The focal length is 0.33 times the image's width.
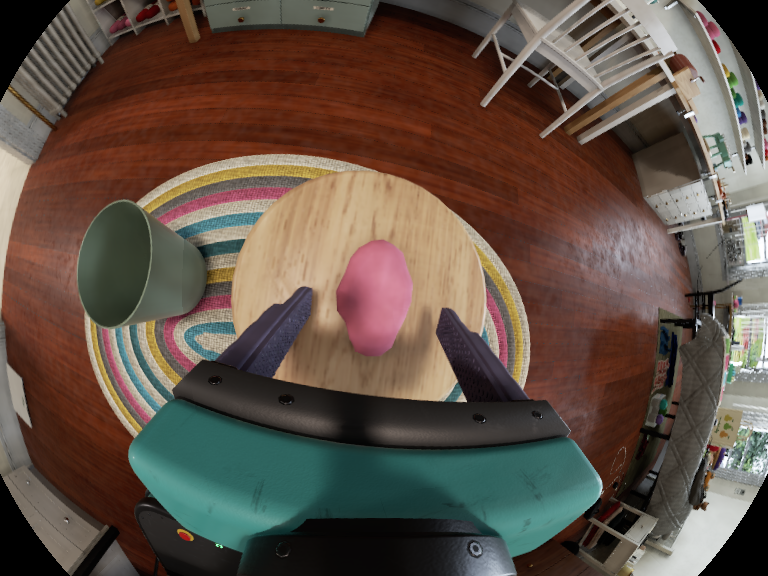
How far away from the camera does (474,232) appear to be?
815mm

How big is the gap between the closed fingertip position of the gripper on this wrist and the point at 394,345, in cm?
7.4

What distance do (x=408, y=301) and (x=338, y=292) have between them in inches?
2.48

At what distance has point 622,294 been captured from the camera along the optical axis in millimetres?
1080

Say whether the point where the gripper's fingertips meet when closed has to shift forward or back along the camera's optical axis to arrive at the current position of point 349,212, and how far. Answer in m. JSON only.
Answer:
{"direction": "forward", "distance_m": 0.056}

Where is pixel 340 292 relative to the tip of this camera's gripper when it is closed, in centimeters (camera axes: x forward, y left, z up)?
(1.2, 3.1, 1.5)

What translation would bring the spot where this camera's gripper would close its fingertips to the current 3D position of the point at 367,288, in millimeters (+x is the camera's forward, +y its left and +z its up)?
(14, 8, 19)

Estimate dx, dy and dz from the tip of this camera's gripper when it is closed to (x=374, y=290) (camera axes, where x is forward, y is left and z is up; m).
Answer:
(0.015, 0.002, 0.017)

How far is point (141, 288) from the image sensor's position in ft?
1.66

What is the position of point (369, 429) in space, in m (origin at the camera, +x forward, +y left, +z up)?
(0.061, 0.004, -0.037)

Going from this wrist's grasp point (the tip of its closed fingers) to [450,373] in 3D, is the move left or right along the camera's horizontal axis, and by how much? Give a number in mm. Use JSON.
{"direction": "right", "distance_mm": 83}

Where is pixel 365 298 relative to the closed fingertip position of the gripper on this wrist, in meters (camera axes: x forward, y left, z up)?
(0.012, 0.009, 0.010)

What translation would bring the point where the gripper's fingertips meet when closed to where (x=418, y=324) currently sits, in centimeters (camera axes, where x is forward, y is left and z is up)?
(6.7, -4.4, -2.0)

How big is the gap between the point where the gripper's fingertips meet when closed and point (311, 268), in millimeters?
88

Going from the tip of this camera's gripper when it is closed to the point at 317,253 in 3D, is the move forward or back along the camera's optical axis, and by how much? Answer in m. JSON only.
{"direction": "forward", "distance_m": 0.046}

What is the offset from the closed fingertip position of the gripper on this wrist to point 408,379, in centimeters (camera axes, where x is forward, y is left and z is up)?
(5.9, -3.3, -8.0)

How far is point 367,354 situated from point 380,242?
0.338 ft

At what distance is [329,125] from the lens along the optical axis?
72.7 cm

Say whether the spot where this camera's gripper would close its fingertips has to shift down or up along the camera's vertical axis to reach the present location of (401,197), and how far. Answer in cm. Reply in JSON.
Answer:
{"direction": "up", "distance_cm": 12.1}
